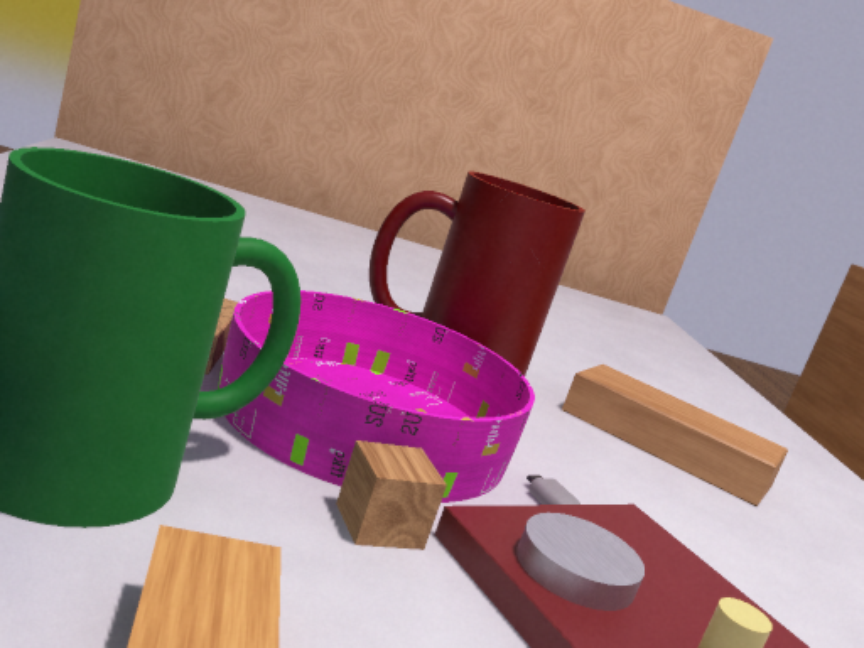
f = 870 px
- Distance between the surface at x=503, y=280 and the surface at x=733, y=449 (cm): 15
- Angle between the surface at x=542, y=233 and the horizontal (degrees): 90
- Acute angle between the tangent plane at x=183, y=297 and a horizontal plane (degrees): 90
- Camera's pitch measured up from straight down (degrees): 75
